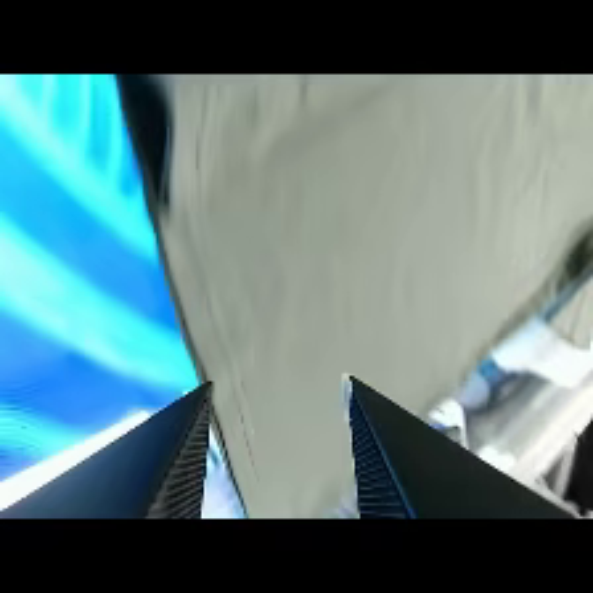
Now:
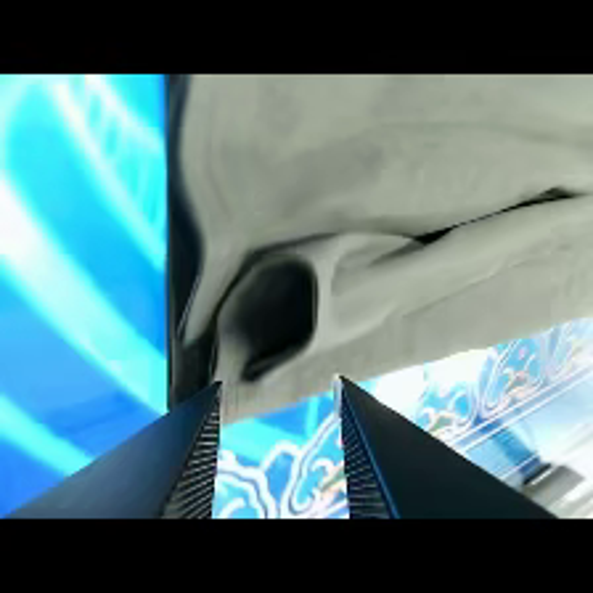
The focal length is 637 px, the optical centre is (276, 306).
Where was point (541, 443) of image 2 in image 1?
[506, 357]
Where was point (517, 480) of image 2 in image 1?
[485, 396]
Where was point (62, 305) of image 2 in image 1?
out of view
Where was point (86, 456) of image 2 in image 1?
[18, 416]
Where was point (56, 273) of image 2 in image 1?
out of view
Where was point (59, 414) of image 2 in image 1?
out of view
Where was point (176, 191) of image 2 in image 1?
moved
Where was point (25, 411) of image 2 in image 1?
out of view
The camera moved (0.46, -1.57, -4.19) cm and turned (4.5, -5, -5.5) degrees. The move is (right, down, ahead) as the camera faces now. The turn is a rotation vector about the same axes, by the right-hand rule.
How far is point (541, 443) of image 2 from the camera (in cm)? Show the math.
Same point in image 1: (506, 357)
Lens distortion: small
Without the rotation = (506, 357) rotated by (-4.5, 5, 5.5) degrees = (565, 436)
Disparity in x = 565 - 541 = 24 px
Pixels from centre = 565 - 276 = 289 px
Depth = (focal length × move right - pixels from centre × move ahead) / disparity = (637 × 0.46 - 289 × (-4.19)) / 24 = (293.02 - (-1210.91)) / 24 = 1503.93 / 24 = 62.7 cm
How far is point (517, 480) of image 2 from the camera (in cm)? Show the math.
Same point in image 1: (485, 396)
Lens distortion: small
Without the rotation = (485, 396) rotated by (-4.5, 5, 5.5) degrees = (540, 475)
Disparity in x = 540 - 517 = 23 px
Pixels from centre = 540 - 276 = 264 px
Depth = (focal length × move right - pixels from centre × move ahead) / disparity = (637 × 0.46 - 264 × (-4.19)) / 23 = (293.02 - (-1106.16)) / 23 = 1399.18 / 23 = 60.8 cm
